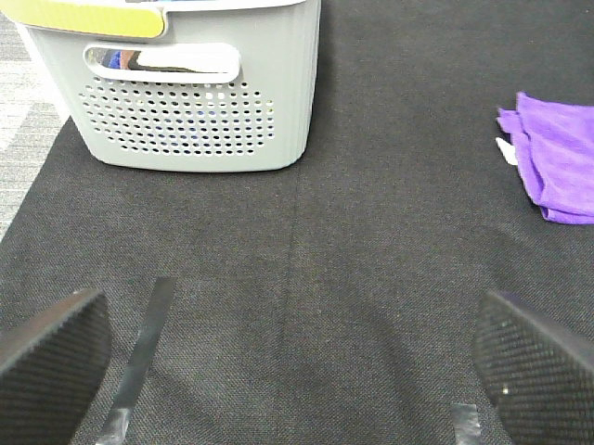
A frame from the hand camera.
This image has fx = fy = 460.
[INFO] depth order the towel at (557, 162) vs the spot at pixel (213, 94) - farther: the towel at (557, 162)
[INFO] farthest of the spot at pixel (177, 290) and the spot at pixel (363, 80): the spot at pixel (363, 80)
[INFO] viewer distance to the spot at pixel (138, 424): 32.3 cm
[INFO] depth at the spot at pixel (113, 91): 39.2 cm
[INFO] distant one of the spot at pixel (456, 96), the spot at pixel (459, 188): the spot at pixel (456, 96)
